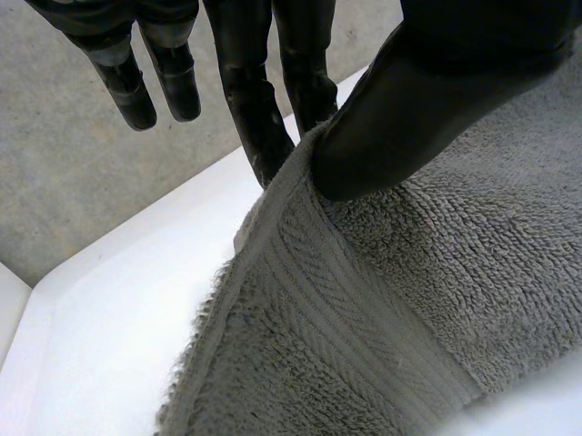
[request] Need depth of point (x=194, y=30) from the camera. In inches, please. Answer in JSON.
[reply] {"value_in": 24.1}
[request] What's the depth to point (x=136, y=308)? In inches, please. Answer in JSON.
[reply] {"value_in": 16.4}
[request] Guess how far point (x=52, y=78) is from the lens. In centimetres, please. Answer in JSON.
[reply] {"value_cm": 54.8}
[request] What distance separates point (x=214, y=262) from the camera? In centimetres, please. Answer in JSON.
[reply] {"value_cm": 43.1}
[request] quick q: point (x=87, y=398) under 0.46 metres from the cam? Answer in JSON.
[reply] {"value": true}
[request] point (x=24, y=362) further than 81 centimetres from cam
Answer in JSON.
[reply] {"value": false}
